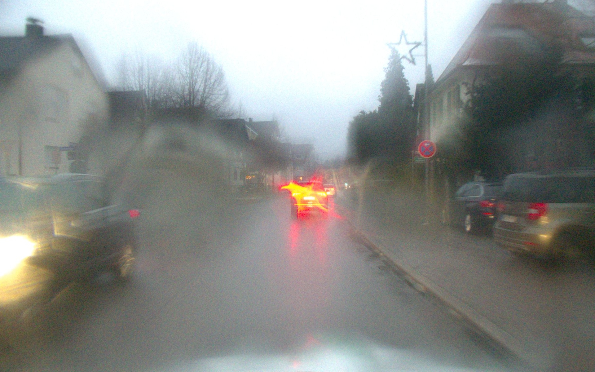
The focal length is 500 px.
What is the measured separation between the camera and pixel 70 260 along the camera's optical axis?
585 cm

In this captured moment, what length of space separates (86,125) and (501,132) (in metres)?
28.3

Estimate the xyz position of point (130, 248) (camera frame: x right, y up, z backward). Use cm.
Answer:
(-277, -101, -802)

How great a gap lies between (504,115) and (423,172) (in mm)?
8355

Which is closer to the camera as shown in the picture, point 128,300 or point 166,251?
point 128,300

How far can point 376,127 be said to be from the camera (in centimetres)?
4041

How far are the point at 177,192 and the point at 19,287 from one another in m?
51.5

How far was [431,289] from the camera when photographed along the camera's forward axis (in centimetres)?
749

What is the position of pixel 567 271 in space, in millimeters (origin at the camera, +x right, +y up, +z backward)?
(4268, -1349, -8050)

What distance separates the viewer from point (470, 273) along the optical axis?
842 cm

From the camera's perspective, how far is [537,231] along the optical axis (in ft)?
27.0

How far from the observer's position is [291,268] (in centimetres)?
926

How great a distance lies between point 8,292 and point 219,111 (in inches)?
1374

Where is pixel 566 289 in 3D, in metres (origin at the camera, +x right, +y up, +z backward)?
(3.69, -1.41, -6.99)

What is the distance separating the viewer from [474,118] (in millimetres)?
18537

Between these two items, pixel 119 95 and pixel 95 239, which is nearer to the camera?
pixel 95 239

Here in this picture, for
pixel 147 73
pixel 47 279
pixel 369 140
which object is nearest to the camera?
pixel 47 279

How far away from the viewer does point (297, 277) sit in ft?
27.4

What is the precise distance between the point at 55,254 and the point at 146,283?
2.41 meters

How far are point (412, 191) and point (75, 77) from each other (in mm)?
23450

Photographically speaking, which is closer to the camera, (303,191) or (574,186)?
(574,186)

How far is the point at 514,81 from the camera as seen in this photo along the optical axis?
663 inches

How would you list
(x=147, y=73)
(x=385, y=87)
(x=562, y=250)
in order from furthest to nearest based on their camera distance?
(x=385, y=87), (x=147, y=73), (x=562, y=250)
